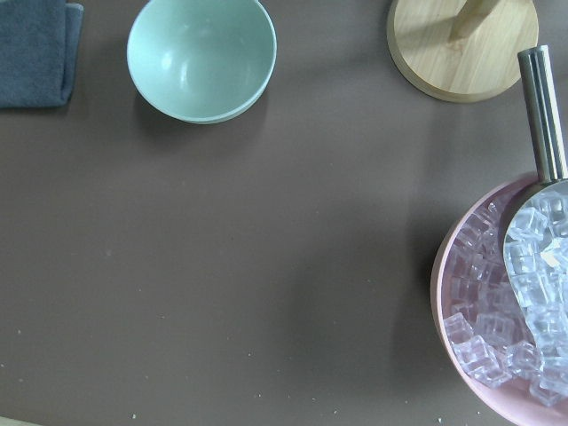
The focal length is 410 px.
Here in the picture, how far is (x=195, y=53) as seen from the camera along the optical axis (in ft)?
1.35

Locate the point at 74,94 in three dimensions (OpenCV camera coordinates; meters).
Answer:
(-0.217, -0.121, 0.423)

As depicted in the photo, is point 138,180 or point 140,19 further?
point 138,180

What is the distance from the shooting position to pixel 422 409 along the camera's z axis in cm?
38.6

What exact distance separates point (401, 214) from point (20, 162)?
0.39 m

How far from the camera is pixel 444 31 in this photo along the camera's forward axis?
40.7 centimetres

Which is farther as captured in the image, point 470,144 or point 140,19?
point 470,144

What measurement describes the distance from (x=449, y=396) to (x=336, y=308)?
0.435 feet

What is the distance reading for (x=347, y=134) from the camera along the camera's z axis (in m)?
0.41

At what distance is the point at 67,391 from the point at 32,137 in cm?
25.7

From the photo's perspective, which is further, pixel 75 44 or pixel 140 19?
pixel 75 44

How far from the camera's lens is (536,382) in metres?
0.33

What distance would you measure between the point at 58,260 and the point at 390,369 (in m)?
0.34

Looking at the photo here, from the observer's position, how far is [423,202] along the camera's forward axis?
0.40m

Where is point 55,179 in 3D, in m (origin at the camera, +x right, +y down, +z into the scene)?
(-0.233, -0.032, 0.415)

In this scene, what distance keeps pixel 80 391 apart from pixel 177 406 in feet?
0.32

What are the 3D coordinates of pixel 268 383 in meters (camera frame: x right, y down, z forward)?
(-0.016, 0.164, 0.392)

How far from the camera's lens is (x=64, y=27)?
1.387 ft

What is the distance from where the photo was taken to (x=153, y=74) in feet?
1.28

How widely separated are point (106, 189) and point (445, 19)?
1.244ft

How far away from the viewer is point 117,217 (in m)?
0.41
